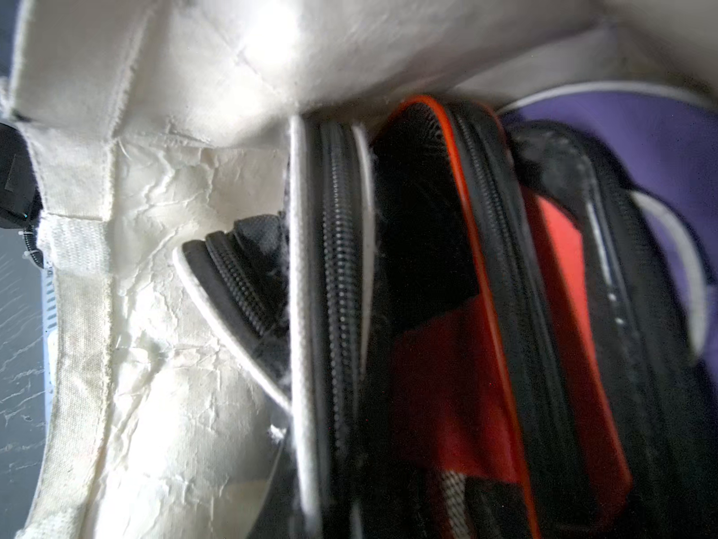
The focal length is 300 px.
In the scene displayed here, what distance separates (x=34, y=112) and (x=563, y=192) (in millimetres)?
149

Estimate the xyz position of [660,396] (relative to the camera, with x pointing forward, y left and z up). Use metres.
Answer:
(0.077, -0.070, -0.028)

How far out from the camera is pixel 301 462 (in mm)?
64

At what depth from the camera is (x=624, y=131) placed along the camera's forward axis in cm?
8.5

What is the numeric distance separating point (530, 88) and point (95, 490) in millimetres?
242

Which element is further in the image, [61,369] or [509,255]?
[61,369]

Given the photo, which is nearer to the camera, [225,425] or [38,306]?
[225,425]

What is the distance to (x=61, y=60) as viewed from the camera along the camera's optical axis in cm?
6.5

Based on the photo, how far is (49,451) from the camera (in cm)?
13.1

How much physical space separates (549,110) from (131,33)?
0.116 meters

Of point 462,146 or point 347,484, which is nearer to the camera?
point 347,484

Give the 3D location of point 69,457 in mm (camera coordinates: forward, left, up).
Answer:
(134, 139, -84)

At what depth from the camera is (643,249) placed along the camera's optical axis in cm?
7.9

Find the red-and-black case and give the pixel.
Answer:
[427, 372]

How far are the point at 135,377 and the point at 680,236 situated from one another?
0.690 ft

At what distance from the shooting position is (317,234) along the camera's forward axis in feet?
0.270

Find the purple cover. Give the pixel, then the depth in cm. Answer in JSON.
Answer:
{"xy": [682, 186], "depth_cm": 7.9}

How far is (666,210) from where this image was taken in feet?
0.261

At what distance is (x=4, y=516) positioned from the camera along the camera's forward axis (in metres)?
0.314
